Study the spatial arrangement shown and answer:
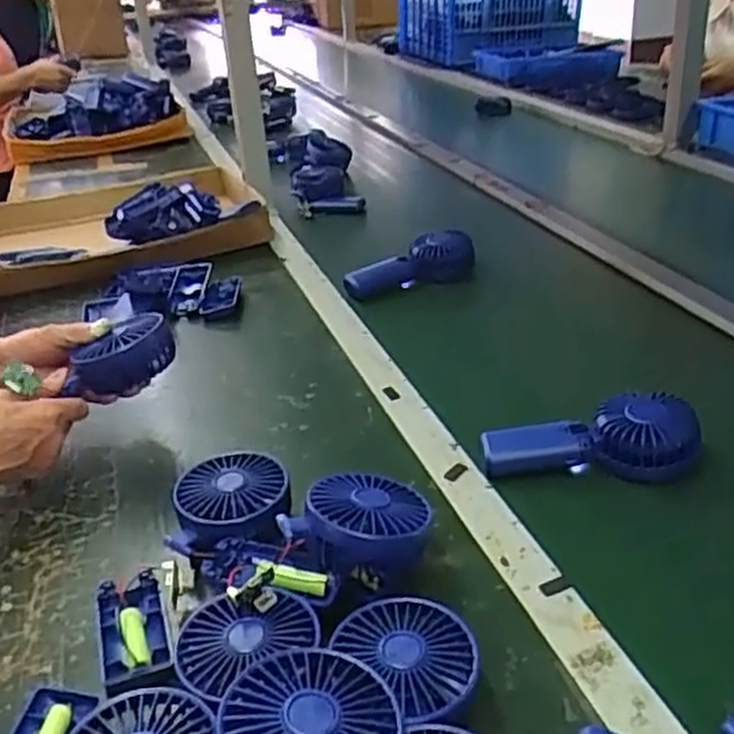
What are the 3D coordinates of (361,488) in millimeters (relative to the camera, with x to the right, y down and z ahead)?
(-4, 86, 553)

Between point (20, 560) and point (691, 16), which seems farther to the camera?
point (691, 16)

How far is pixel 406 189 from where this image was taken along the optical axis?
1471 millimetres

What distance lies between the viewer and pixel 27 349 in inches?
27.66

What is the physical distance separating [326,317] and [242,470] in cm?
35.3

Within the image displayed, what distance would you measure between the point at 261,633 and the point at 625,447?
0.34 m

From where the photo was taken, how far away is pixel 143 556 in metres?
0.60

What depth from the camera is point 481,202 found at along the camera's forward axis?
4.249 feet

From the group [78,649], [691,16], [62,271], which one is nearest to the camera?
[78,649]

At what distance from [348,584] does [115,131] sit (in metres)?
1.39

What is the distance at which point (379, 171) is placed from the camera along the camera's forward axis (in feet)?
5.08

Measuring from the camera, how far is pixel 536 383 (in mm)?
1054

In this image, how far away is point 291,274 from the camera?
3.527ft

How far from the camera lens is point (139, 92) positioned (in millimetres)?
1657

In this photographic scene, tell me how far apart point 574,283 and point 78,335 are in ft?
2.12

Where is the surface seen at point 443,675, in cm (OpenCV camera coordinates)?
(4.4, 17.7, 44.9)

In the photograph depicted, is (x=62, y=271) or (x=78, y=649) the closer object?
(x=78, y=649)

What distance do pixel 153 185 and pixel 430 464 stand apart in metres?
0.86

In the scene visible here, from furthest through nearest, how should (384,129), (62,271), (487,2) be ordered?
(487,2), (384,129), (62,271)

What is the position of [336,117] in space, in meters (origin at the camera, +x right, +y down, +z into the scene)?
(-0.074, -0.605, 1.896)

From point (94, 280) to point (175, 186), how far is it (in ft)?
0.99

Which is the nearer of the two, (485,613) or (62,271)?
(485,613)

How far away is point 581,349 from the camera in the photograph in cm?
103.9
